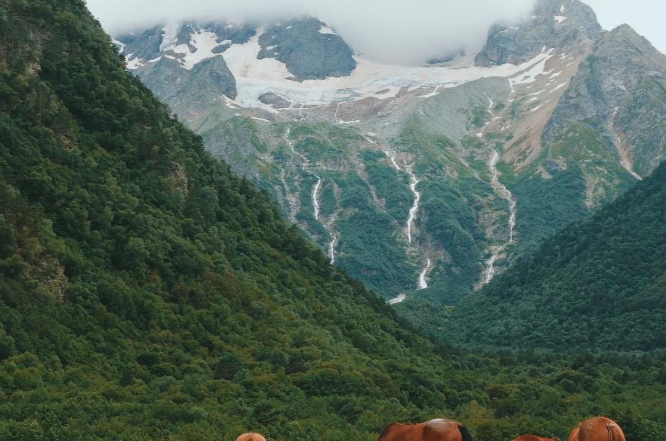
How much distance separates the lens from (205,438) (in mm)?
78108

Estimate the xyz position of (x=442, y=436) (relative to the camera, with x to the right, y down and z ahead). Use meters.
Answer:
(3.48, 6.87, 27.54)

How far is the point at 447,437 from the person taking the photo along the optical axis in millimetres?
27478

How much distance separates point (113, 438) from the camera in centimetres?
7858

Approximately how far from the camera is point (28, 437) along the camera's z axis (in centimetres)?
7267

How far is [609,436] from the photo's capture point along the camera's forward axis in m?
28.4

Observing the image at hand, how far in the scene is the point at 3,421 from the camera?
77305 millimetres

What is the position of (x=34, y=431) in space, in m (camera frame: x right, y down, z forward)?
(-25.72, 18.24, 73.56)

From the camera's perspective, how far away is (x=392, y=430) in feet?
95.2

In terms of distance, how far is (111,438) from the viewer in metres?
78.7

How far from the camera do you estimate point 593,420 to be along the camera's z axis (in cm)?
2913
